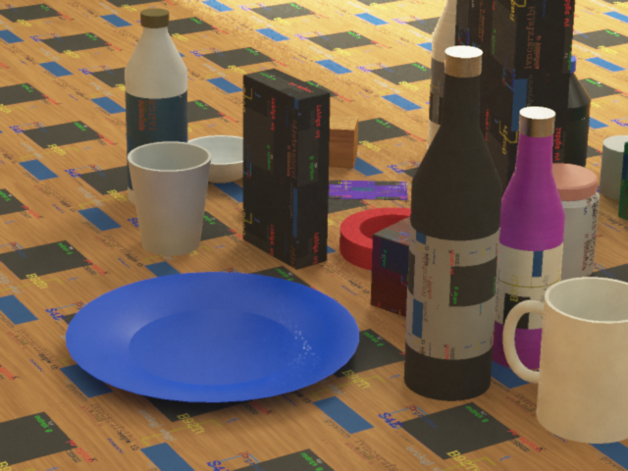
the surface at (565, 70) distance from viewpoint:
5.9 ft
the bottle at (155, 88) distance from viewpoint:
6.3 ft
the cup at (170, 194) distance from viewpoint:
5.9 ft
